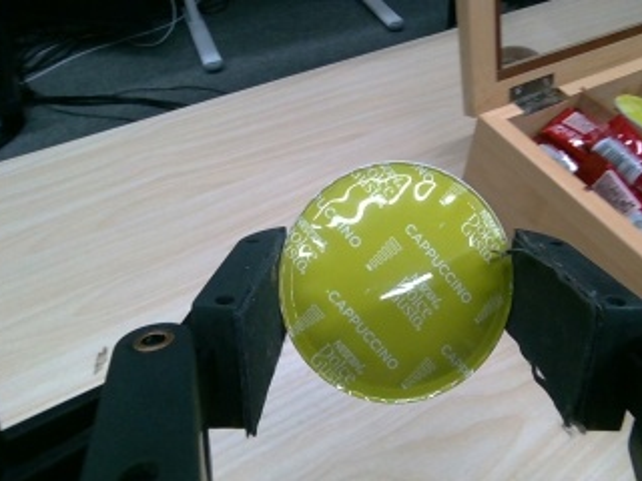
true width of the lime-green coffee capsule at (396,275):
4.6 centimetres.
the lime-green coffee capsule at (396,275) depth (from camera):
8.4 centimetres.
